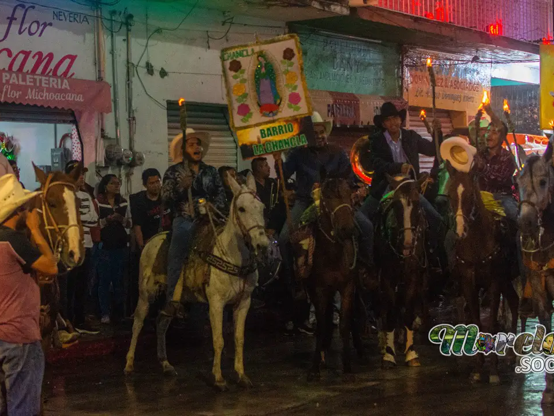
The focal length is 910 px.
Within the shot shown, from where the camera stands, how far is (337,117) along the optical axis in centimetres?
2068

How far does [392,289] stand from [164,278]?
2.80 metres

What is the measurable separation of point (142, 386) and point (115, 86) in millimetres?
7508

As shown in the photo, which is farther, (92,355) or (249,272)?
(92,355)

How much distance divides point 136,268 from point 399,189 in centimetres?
530

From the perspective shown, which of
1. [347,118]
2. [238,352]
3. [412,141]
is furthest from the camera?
[347,118]

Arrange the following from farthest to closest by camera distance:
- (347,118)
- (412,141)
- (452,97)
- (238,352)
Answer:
(452,97), (347,118), (412,141), (238,352)

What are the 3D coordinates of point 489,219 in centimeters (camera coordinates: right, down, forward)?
(232, 12, 1004)

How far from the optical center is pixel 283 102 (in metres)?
11.4

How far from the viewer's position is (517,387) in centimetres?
953

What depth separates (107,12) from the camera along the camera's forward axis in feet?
52.7

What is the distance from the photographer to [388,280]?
11.3 m

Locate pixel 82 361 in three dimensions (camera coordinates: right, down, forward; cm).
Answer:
(-257, 202, 1198)

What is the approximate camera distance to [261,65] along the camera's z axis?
37.3 ft

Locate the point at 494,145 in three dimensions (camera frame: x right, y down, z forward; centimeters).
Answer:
(267, -76, 1124)

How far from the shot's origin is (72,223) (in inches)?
279

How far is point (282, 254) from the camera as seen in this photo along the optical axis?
39.5 ft

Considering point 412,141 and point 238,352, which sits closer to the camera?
point 238,352

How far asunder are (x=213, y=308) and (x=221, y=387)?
2.83ft

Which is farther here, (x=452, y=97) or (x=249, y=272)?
(x=452, y=97)

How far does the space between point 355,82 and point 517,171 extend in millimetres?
13241

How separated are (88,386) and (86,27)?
768 centimetres

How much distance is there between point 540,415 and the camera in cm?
820
